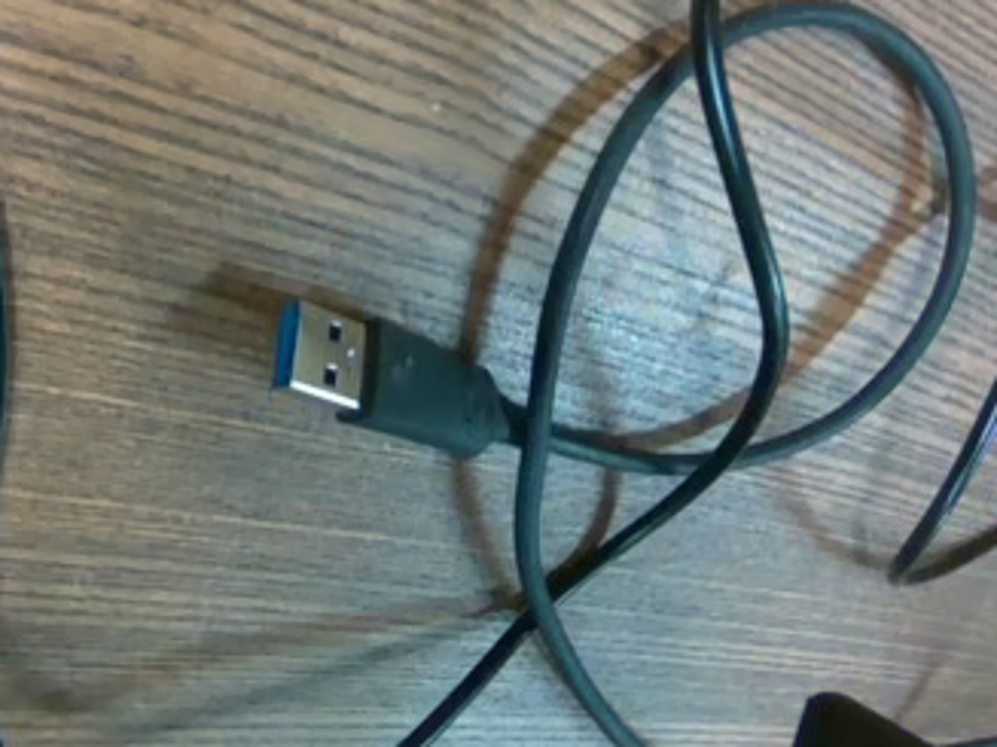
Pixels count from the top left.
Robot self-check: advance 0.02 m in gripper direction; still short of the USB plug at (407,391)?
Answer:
Yes.
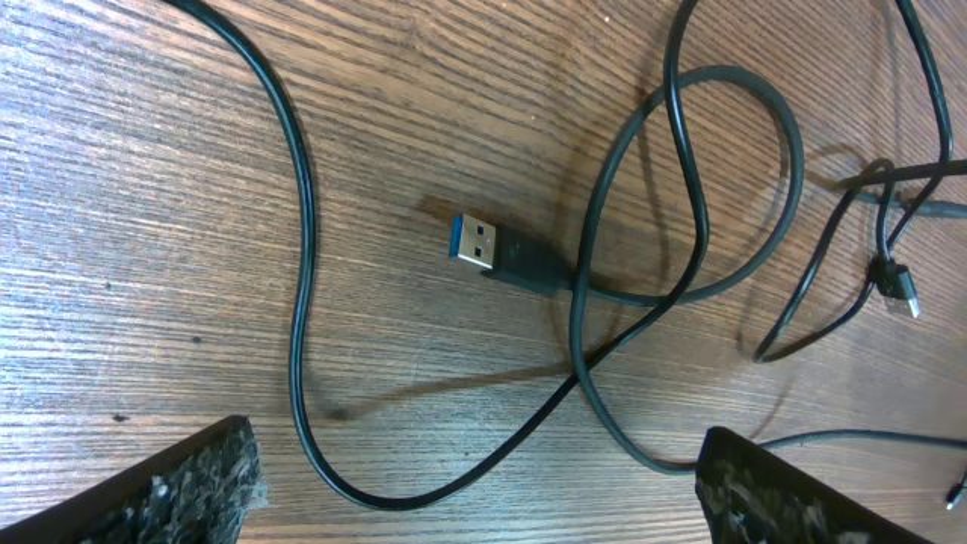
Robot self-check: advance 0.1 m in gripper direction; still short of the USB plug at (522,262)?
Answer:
No.
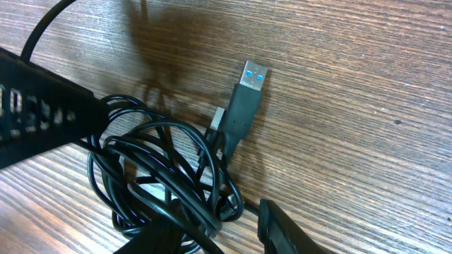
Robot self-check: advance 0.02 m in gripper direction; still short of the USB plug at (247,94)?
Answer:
Yes.
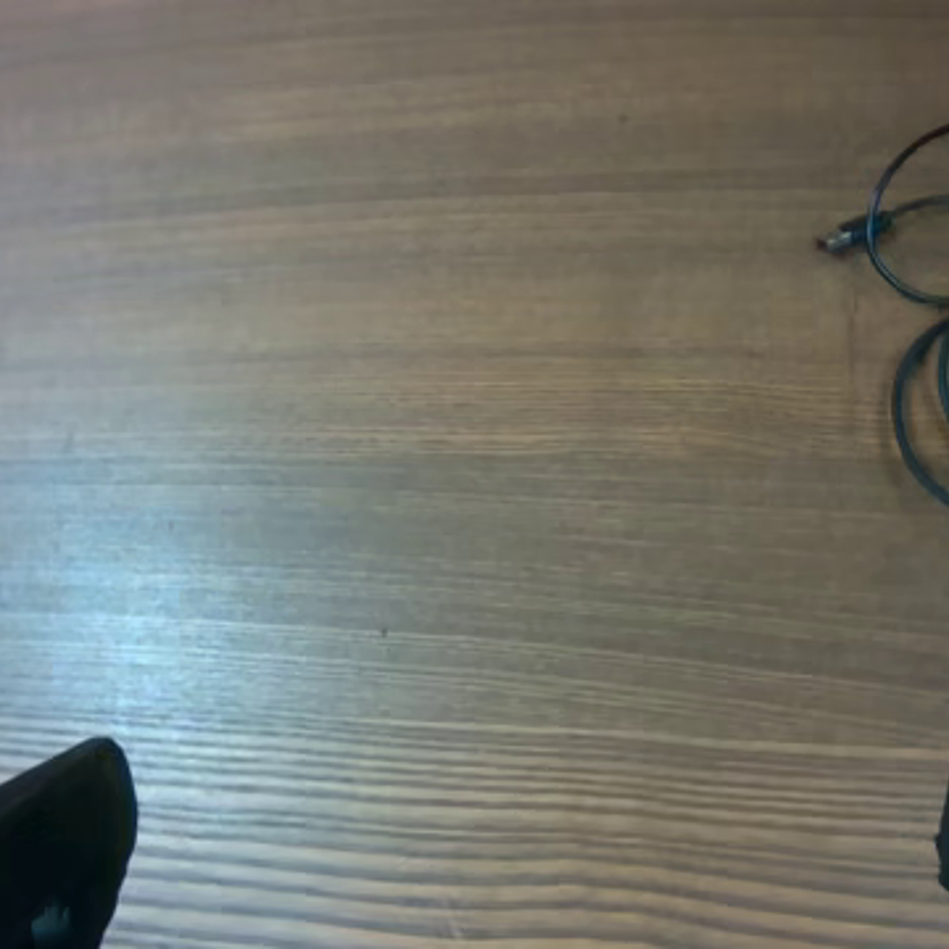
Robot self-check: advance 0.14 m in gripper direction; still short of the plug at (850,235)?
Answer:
Yes.
